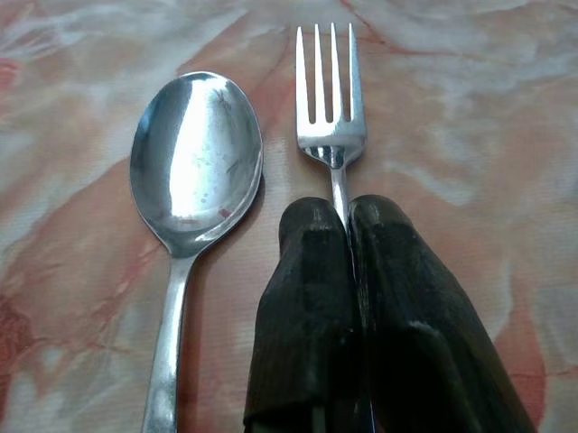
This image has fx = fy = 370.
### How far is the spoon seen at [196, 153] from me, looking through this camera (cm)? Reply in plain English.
Looks like 10.6cm.

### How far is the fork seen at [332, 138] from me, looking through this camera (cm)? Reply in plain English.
Looks like 12.9cm.

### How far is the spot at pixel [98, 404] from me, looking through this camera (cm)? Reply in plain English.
Looks like 8.3cm.

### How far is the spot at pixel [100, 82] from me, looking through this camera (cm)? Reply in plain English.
Looks like 14.7cm.

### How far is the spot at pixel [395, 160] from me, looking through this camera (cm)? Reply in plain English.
Looks like 12.3cm.

